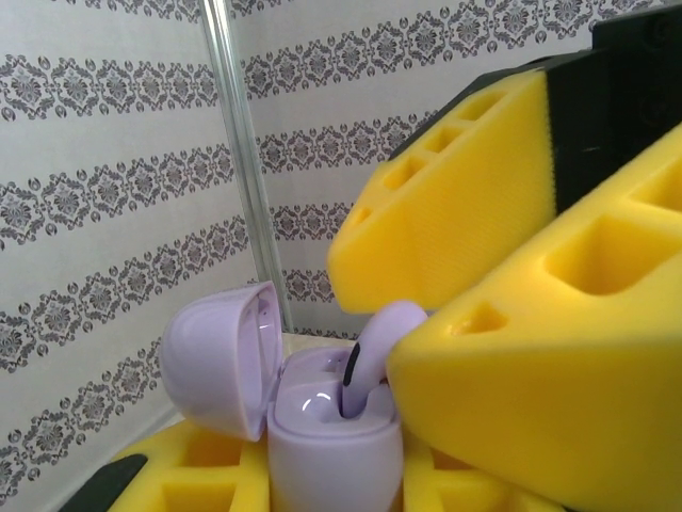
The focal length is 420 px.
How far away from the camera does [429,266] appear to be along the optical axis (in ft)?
0.316

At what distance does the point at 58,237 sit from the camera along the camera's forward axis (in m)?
0.516

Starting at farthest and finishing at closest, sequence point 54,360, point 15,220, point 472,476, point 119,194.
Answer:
point 119,194, point 54,360, point 15,220, point 472,476

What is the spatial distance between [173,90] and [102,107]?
133 mm

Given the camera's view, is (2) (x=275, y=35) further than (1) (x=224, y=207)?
No

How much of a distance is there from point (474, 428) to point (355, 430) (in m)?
0.015

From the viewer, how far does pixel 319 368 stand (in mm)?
80

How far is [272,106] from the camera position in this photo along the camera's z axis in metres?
0.745

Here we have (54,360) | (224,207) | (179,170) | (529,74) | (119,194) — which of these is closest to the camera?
(529,74)

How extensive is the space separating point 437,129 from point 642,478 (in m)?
0.082

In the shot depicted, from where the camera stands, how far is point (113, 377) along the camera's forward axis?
1.915 feet

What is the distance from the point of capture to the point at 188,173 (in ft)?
2.284

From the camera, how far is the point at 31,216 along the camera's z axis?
489 mm

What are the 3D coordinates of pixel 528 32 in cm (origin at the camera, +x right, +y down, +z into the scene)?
(25.3, -29.6, 54.1)

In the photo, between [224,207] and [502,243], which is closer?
[502,243]

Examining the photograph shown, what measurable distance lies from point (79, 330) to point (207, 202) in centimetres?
29.5

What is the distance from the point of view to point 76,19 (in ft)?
1.742

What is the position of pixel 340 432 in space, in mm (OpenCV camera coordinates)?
(1, 23, 54)

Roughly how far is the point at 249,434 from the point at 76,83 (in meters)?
0.622

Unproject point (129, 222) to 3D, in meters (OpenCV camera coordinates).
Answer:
(-0.296, -0.054, 0.603)

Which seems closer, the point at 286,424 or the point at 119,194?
the point at 286,424

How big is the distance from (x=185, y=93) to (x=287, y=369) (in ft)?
2.348

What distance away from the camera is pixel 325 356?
0.086 metres
